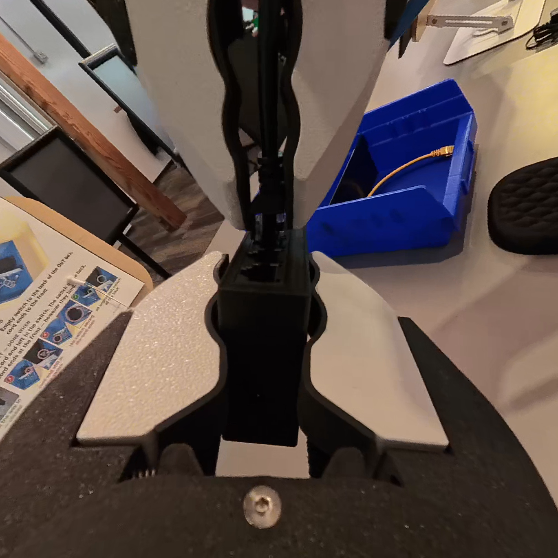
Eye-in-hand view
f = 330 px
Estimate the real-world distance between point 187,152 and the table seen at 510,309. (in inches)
12.9 in
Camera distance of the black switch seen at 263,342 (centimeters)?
8.5 cm
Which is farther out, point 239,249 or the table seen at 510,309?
the table seen at 510,309
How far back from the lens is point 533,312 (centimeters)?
30.0 cm
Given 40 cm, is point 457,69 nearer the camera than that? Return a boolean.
false
